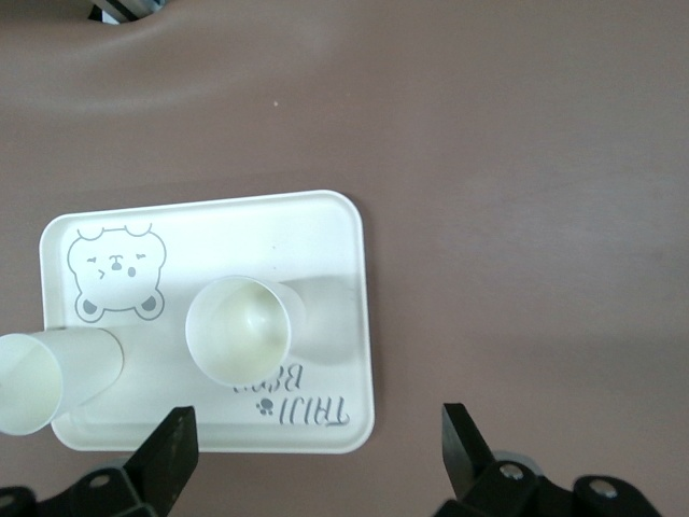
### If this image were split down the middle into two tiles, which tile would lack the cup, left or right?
Right

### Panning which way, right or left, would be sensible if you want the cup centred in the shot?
Left

